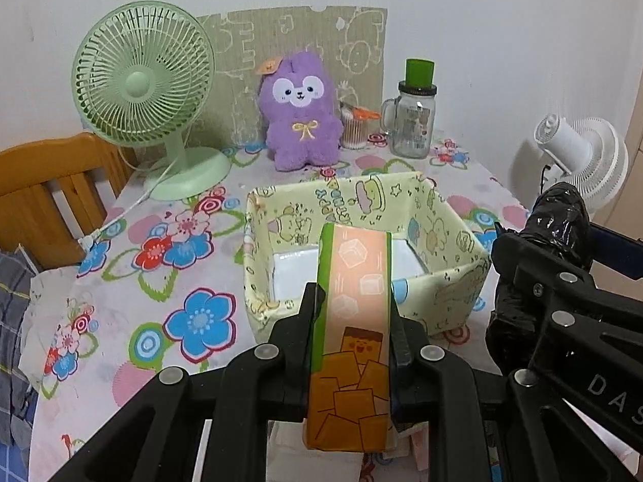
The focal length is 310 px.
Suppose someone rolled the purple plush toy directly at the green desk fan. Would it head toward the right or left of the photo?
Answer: Left
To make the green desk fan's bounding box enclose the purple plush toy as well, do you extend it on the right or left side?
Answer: Right
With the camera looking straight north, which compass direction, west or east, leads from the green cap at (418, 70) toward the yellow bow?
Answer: West
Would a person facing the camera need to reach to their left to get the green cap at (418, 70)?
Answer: Yes
